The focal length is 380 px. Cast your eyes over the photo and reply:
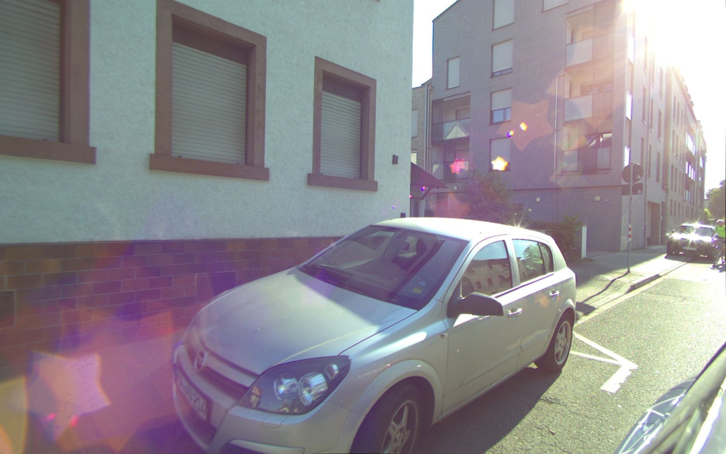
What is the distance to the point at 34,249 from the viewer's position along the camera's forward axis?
3.38m

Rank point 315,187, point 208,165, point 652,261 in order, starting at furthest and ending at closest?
point 652,261 > point 315,187 > point 208,165

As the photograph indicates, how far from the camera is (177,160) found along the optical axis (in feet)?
13.9

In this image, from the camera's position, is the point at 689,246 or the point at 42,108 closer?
the point at 42,108

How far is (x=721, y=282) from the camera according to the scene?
9.98 meters

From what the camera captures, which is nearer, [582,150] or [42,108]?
[42,108]

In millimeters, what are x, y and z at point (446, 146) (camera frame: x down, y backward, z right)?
(-5454, -28158, 6611)

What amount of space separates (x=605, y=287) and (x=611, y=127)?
52.5 feet

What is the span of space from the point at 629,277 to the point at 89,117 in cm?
1153

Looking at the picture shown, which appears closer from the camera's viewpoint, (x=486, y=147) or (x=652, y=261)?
(x=652, y=261)

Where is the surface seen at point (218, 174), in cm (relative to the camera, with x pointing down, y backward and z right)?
(-57, -465, -173)

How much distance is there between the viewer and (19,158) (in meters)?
3.38

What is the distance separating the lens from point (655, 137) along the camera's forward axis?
80.1 ft

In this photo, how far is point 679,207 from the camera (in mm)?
34359

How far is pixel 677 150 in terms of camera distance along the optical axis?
105 feet

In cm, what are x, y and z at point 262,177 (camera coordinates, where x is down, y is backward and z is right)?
(-58, -498, -127)

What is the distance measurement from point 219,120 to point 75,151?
1.62 meters

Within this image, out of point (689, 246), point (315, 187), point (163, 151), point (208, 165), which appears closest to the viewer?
point (163, 151)

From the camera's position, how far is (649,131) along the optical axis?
75.3ft

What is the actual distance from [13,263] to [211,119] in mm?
2440

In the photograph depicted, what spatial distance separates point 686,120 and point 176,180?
155ft

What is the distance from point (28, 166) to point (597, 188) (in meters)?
22.5

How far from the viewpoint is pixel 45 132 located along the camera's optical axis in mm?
3599
